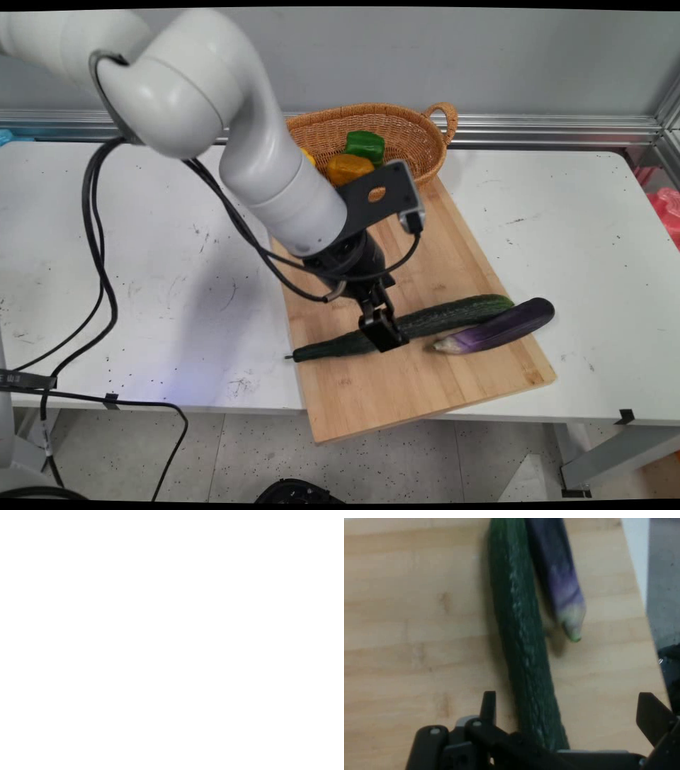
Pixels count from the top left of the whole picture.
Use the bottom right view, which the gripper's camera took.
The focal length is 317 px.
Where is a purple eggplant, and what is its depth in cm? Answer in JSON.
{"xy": [554, 576], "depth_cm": 27.7}
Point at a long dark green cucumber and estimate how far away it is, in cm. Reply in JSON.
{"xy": [522, 633], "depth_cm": 26.1}
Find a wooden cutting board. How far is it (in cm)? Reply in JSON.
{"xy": [407, 623], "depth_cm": 29.5}
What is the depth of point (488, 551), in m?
0.30
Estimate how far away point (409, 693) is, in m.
0.28
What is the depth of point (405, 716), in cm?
27.4
